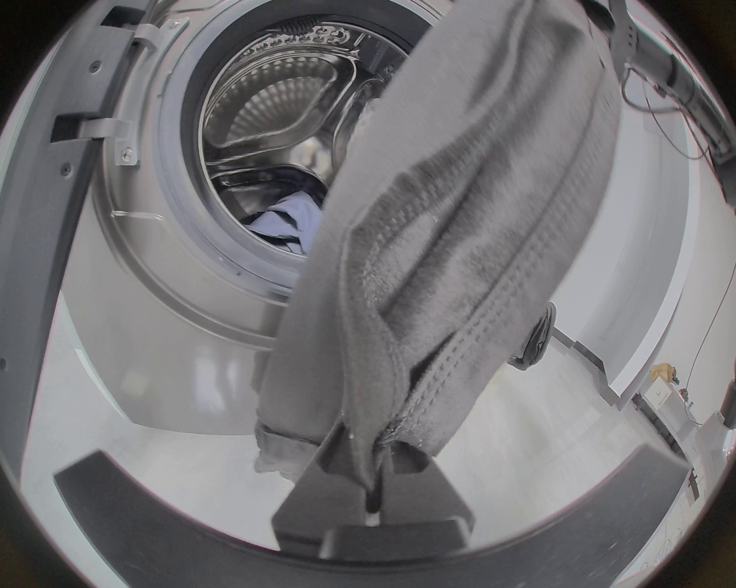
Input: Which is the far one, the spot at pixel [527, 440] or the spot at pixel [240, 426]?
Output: The spot at pixel [527, 440] is farther.
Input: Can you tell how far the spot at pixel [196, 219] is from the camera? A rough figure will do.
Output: About 119 mm.
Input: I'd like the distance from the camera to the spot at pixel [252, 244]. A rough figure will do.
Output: 198 mm.
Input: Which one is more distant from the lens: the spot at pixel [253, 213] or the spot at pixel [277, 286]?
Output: That would be the spot at pixel [253, 213].
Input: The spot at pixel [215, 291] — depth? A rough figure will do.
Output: Roughly 150 mm.
